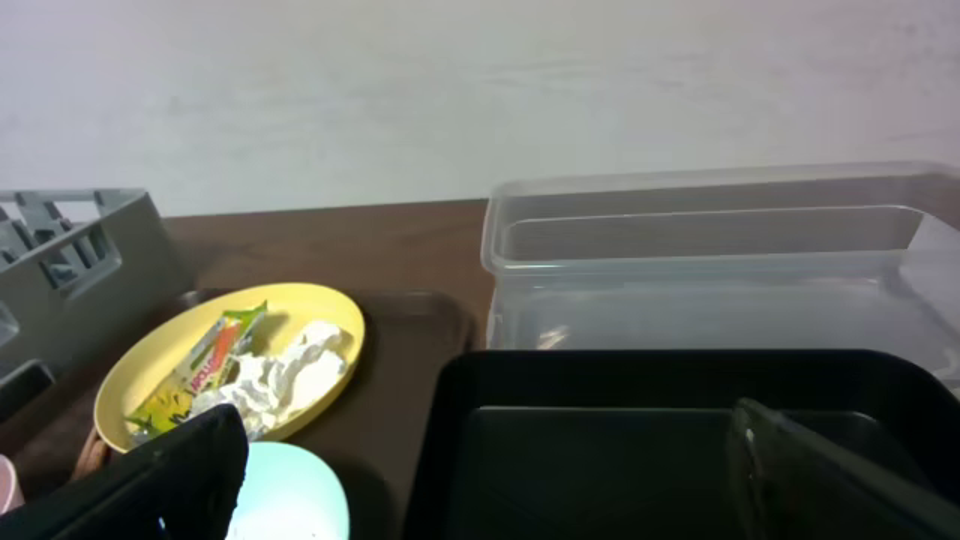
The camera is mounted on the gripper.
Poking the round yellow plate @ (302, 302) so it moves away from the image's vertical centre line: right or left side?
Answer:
right
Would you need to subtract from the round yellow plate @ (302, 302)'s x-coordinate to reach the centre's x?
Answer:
no
